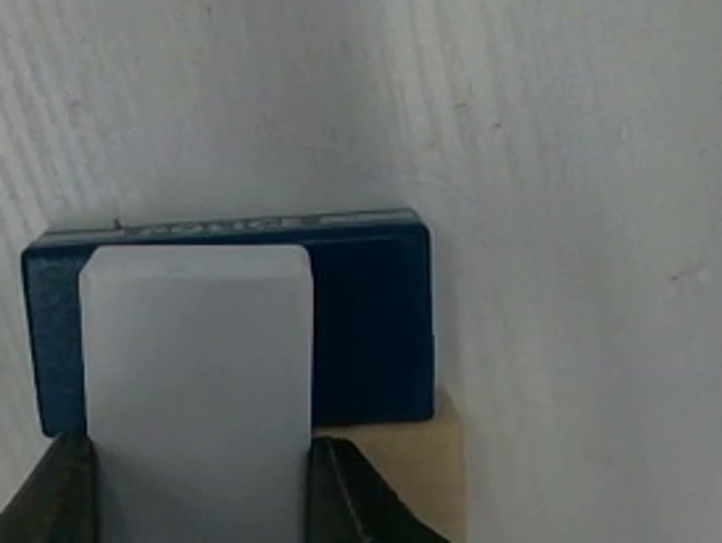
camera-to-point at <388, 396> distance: 15.2 centimetres
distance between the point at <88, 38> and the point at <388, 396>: 6.8 centimetres
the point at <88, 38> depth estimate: 14.9 centimetres
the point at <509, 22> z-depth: 15.3 centimetres
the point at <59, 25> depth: 14.8 centimetres
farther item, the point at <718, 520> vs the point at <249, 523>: the point at <718, 520>
